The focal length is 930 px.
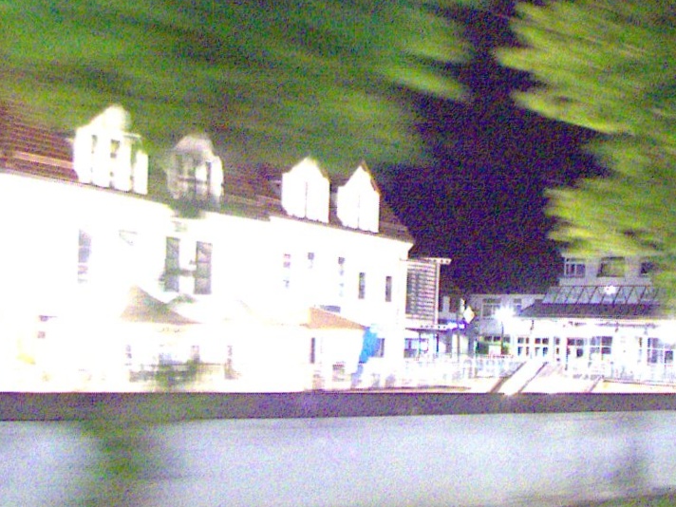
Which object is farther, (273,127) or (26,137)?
(26,137)

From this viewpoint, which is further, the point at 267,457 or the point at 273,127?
the point at 267,457

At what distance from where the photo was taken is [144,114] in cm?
521

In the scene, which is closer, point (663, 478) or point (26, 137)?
point (663, 478)

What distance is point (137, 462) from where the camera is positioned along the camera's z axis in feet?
16.5

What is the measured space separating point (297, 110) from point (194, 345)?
140 centimetres

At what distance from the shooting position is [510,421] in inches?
347

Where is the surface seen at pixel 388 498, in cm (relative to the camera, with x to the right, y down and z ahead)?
(43, 203, 788)

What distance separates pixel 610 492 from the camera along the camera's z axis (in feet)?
29.5

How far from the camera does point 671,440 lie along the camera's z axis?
407 inches

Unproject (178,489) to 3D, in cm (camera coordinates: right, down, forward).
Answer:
(-120, 171, 691)

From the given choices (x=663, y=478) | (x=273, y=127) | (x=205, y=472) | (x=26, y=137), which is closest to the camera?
(x=273, y=127)

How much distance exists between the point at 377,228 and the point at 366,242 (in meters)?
1.13

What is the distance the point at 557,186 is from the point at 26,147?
25.0m

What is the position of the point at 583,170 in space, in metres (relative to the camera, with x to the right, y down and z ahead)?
(2.45, -0.78, 9.52)

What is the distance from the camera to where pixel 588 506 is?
815 cm

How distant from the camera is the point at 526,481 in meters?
8.96

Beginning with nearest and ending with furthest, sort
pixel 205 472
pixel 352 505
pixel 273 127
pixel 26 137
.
pixel 273 127
pixel 205 472
pixel 352 505
pixel 26 137

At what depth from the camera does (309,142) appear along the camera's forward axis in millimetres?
4753

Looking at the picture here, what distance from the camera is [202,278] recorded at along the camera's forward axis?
5407 mm

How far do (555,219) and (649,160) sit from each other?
6.01 feet

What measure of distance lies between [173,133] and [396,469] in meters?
4.08

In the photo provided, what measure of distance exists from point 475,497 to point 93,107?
16.1 feet
